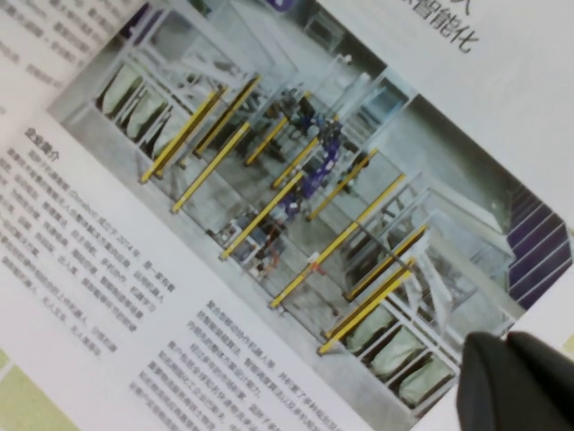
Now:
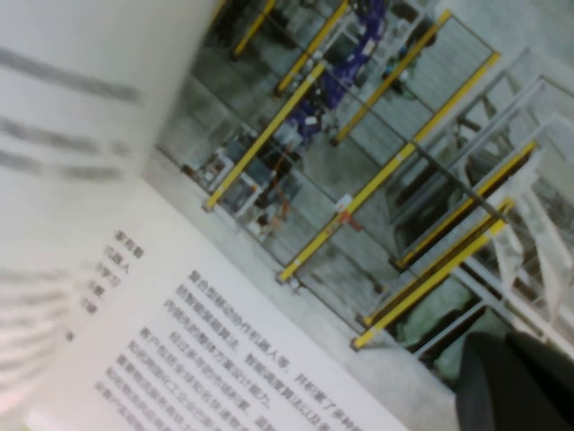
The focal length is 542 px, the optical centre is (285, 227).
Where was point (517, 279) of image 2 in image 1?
[419, 307]
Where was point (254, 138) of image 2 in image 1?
[256, 214]
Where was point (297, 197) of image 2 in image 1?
[283, 252]
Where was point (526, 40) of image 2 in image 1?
[420, 167]
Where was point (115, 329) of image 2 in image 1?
[150, 343]
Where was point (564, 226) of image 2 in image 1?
[445, 275]
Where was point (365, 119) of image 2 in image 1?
[327, 207]
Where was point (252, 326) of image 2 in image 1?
[250, 338]
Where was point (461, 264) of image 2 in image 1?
[386, 297]
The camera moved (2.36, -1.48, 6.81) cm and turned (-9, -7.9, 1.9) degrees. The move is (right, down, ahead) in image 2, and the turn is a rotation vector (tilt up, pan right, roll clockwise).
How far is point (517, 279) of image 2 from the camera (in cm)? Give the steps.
Match in image 1: (419, 307)
Lens distortion: small
Without the rotation = (419, 307) rotated by (9, 7.9, -1.9) degrees = (501, 217)
Parallax in y = 217 − 279 = -62 px
Pixels from centre = 217 − 227 = -10 px
Depth = (focal length × move down − pixels from centre × move ahead) / parallax = (542 × (-1.48) − (-10) × 6.81) / (-62) = (-802.16 − (-68.1)) / (-62) = -734.06 / (-62) = 11.8 cm
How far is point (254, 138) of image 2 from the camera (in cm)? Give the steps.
Match in image 1: (256, 214)
Lens distortion: small
Without the rotation = (256, 214) rotated by (9, 7.9, -1.9) degrees = (329, 127)
Parallax in x = 329 − 254 = 75 px
Pixels from centre = 329 − 285 = 44 px
Depth = (focal length × move right − pixels from centre × move ahead) / parallax = (542 × 2.36 − 44 × 6.81) / 75 = (1279.12 − 299.64) / 75 = 979.48 / 75 = 13.1 cm
